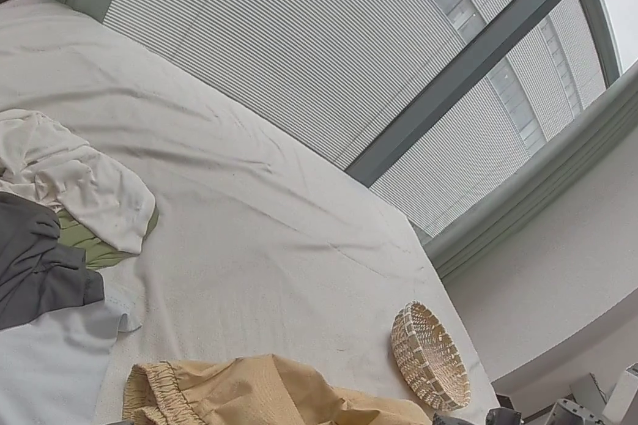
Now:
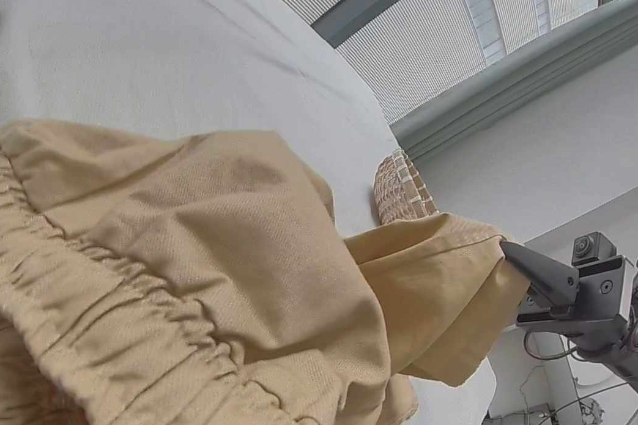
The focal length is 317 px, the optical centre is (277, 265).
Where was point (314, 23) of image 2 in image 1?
[350, 166]
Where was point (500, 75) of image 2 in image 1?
[522, 183]
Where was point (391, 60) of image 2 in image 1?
[421, 189]
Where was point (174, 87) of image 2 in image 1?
[243, 305]
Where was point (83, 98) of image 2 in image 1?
[197, 329]
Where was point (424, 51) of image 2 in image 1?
[449, 176]
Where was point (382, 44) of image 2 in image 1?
[411, 177]
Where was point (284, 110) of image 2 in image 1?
[317, 292]
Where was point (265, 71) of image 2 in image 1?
[303, 260]
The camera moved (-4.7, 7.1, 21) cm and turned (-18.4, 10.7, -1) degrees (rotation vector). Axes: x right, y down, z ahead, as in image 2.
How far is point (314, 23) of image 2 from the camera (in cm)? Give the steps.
Match in image 1: (350, 166)
Lens distortion: too large to triangulate
Depth ≈ 119.4 cm
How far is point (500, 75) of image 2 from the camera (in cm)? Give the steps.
Match in image 1: (522, 183)
Lens distortion: too large to triangulate
Depth ≈ 130.7 cm
